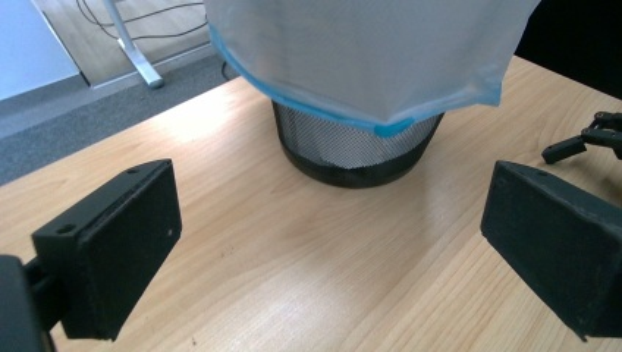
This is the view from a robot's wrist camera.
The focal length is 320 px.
In this picture, how far from the camera is point (405, 270)? ~11.9 in.
From the camera's point of view, which is nearer: point (536, 192) or point (442, 49)? Point (536, 192).
does point (351, 79) exceed 20 in in distance from the camera
Write 1 for yes and 0 for no. 0
Give me the depth of point (162, 27). ~73.3 in.
Please report the distance between the lens and point (357, 232). ~12.9 in.
Work out how far point (508, 232) is from the camera's viewpoint. ~3.4 in.
